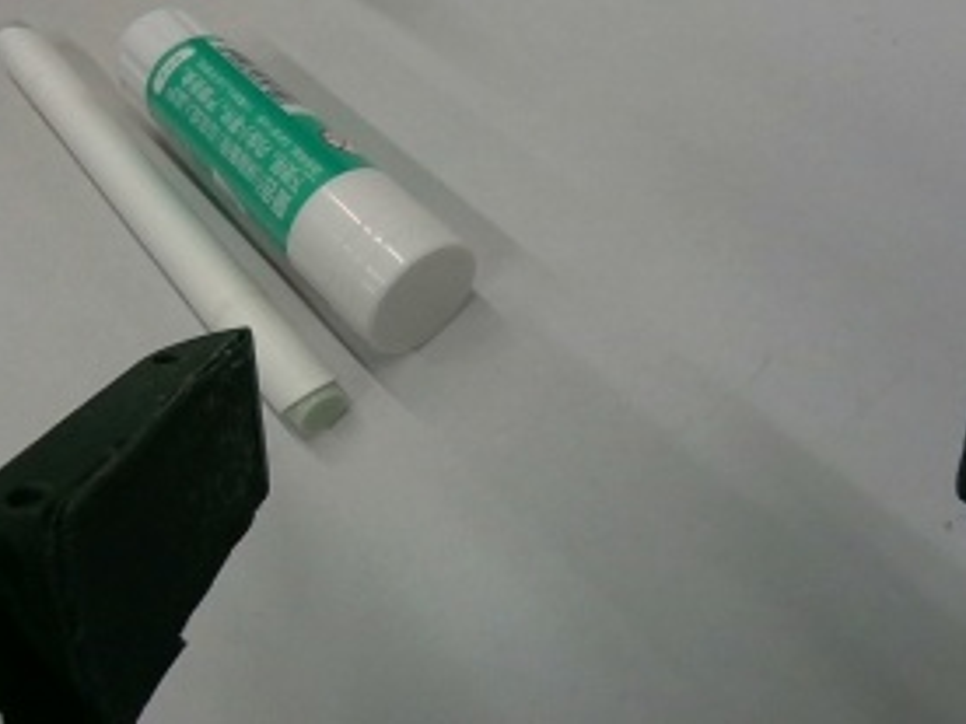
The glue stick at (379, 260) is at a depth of 0.133m.
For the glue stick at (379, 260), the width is 0.025m.
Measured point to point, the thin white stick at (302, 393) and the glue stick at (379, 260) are 0.028m apart.
